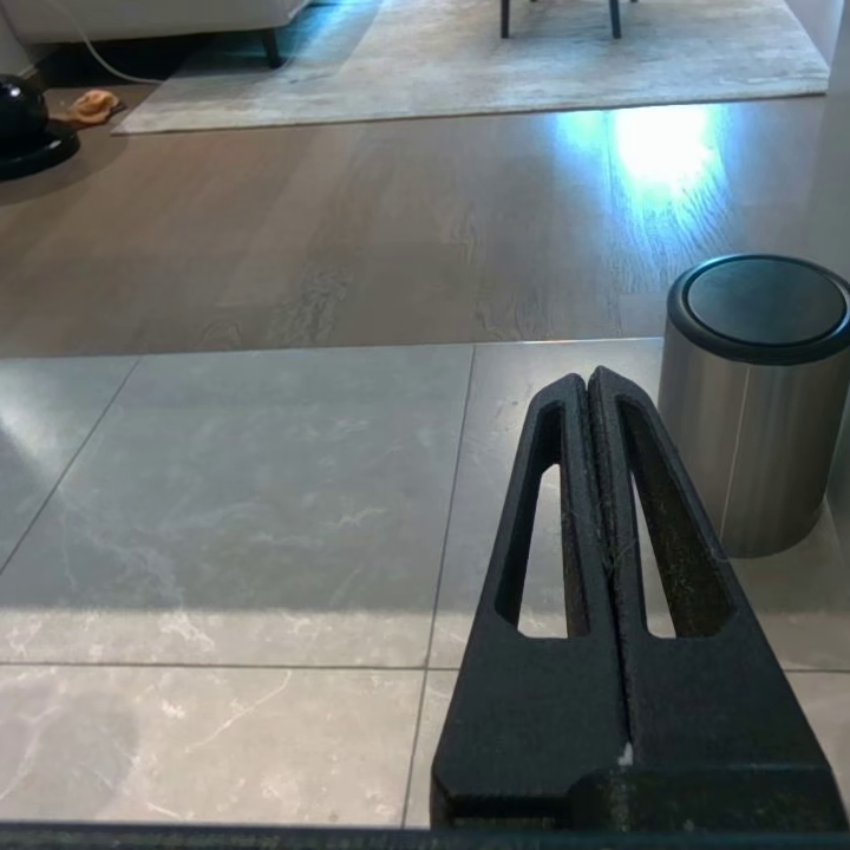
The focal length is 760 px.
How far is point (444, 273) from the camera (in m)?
1.415
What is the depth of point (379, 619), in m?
0.901
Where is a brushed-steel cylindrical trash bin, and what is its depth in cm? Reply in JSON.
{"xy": [763, 311], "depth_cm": 78.7}
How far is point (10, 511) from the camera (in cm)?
107.0
